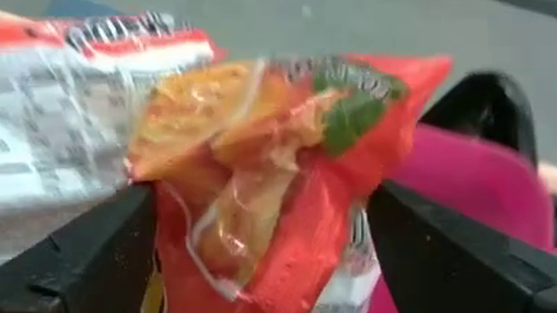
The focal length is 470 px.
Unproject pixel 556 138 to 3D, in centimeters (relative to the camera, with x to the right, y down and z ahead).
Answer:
(73.2, -5.1, 133.5)

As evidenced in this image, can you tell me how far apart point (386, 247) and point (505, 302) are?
3.5 cm

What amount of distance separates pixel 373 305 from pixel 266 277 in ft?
0.389

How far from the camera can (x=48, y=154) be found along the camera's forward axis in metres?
0.108

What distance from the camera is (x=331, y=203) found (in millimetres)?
103

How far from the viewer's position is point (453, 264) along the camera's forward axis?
7.9 centimetres

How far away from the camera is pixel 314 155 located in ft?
0.330

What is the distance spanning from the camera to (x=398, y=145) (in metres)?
0.102

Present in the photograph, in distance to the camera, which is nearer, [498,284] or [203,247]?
[498,284]

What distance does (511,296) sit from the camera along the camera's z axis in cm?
6.7

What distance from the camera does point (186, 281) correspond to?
4.19 inches

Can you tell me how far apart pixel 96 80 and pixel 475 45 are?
1.481 m

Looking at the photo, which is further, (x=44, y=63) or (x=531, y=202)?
(x=531, y=202)

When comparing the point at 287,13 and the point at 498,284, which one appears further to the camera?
the point at 287,13

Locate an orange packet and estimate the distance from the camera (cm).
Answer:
(261, 206), 10.0 cm

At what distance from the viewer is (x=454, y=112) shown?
0.250 meters

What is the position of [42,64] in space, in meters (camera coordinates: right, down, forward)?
(-0.059, -0.023, 0.112)

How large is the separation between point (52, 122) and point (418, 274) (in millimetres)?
88
